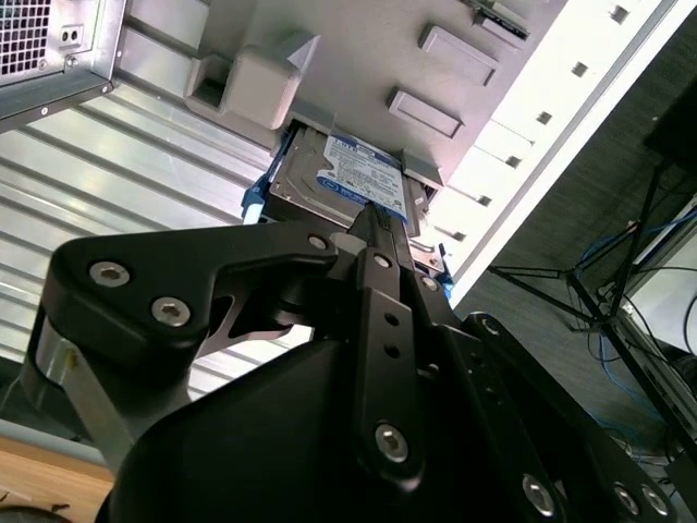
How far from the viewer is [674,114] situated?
3.503 ft

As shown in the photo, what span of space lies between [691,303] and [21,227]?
1.53m

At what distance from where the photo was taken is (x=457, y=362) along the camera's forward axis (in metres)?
0.09

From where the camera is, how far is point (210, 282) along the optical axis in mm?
83

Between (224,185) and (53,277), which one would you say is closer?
(53,277)

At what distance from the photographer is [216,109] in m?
0.29

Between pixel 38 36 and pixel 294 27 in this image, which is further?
pixel 294 27

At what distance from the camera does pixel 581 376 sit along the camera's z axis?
1.56 m

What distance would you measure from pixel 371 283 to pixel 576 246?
1.36 meters

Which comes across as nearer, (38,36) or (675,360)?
(38,36)

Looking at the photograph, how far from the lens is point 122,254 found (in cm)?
7.9

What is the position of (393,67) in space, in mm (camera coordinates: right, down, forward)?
(33, -138, 309)

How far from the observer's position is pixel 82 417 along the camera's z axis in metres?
0.07

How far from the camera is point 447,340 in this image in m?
0.10

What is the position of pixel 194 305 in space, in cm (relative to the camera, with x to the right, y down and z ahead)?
(-2.7, 0.8, 7.6)

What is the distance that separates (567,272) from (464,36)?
106.3cm

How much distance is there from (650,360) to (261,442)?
3.792 ft

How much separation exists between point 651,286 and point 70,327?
1.44 meters

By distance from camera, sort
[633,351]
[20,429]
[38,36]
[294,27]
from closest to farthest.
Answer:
1. [38,36]
2. [294,27]
3. [20,429]
4. [633,351]

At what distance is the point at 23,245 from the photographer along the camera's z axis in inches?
16.15

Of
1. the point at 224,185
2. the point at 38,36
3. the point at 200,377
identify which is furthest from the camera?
the point at 200,377

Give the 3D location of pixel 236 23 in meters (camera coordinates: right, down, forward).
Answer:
(-0.078, -0.166, 0.301)
